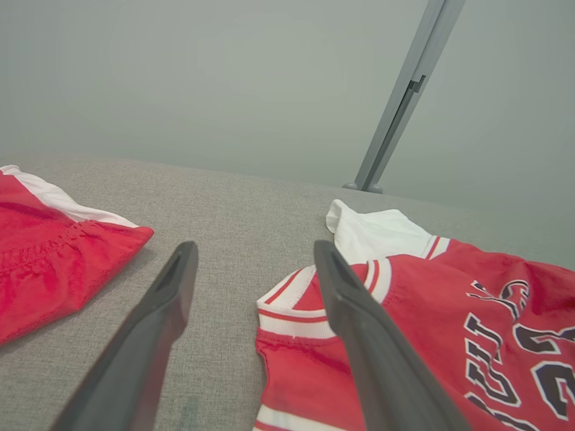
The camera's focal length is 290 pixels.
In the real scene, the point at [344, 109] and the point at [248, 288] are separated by 52.6 cm, point to point.
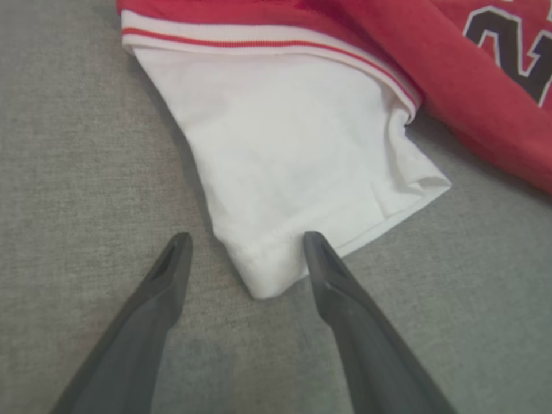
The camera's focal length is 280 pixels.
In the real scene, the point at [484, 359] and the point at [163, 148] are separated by 16.9 cm, point to point.
